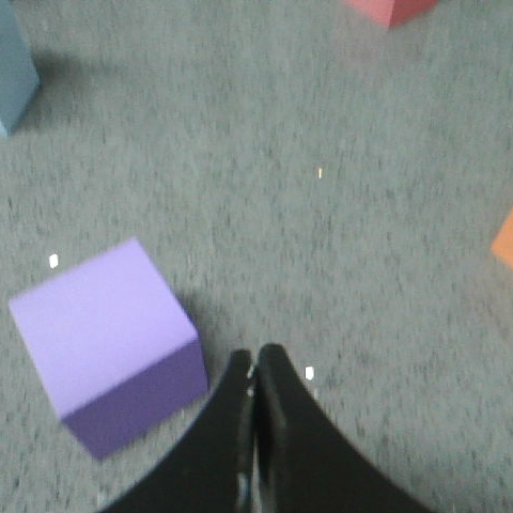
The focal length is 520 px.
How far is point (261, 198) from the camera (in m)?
0.34
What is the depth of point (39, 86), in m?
0.40
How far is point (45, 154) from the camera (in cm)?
36.1
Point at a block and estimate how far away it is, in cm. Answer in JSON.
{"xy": [111, 339], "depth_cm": 21.8}
